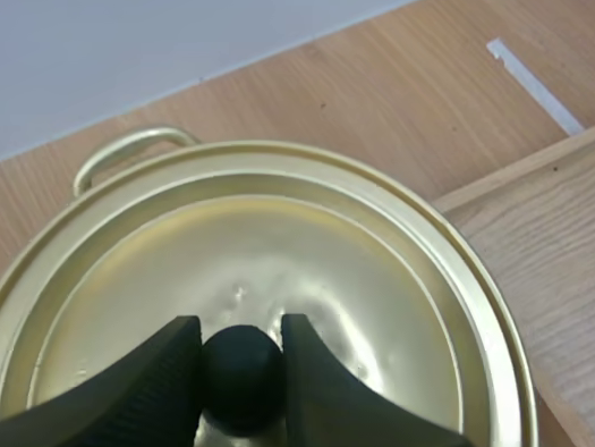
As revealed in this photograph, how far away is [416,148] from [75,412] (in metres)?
0.237

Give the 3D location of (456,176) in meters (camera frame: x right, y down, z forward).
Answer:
(0.092, -0.027, 0.259)

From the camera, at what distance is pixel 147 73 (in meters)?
0.266

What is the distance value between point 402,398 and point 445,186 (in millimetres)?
151

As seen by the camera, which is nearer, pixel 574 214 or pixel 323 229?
pixel 323 229

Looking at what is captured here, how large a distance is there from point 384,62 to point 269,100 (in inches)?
3.23

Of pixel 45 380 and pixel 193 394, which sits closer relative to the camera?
pixel 193 394

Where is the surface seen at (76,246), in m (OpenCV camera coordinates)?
(-0.075, 0.008, 0.148)

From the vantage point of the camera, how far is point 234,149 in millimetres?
164

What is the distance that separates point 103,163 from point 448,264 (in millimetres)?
126

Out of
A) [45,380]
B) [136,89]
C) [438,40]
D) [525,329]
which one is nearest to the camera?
[45,380]

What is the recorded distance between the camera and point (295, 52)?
30.0 centimetres

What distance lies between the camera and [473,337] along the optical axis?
145 millimetres

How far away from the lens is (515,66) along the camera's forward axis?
295 millimetres

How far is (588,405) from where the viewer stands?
0.640 feet

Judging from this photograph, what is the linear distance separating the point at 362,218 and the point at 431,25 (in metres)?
0.215

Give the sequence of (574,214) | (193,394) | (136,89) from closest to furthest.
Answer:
(193,394) → (574,214) → (136,89)

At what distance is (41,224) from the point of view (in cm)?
24.3

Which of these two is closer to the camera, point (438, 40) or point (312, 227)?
point (312, 227)

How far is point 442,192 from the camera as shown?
10.00 inches

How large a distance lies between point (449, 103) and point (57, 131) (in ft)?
0.796

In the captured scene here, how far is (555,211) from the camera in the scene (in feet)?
0.779

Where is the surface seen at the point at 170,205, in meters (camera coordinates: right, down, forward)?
(-0.046, -0.006, 0.160)
